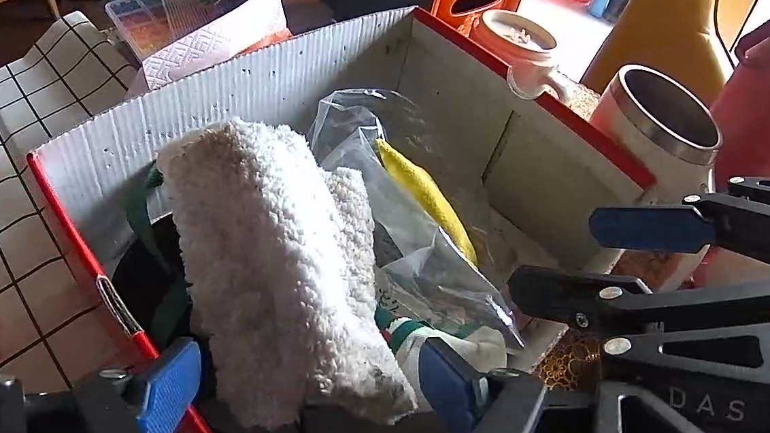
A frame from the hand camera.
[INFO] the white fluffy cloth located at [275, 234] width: 7.7 cm
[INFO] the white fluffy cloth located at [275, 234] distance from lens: 17.6 cm
